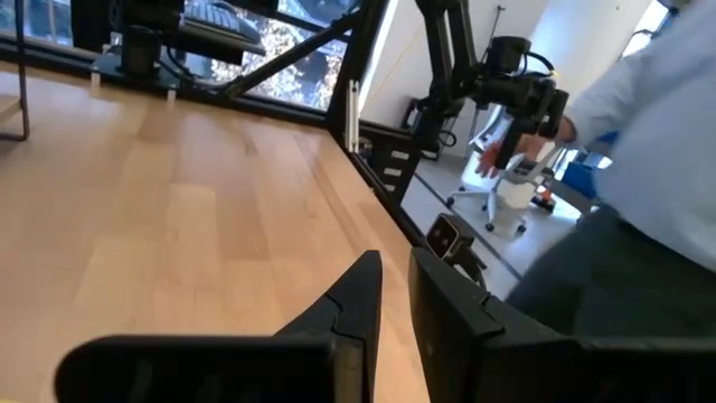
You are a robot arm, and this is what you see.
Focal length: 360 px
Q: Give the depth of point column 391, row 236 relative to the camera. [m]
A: about 0.463 meters
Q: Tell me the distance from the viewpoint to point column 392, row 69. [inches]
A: about 125.2 inches
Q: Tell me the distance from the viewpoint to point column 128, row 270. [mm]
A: about 279 millimeters
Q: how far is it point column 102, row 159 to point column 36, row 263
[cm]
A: about 17.8 centimeters
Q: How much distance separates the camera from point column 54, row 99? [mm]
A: about 484 millimeters
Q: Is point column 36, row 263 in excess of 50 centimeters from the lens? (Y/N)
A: N
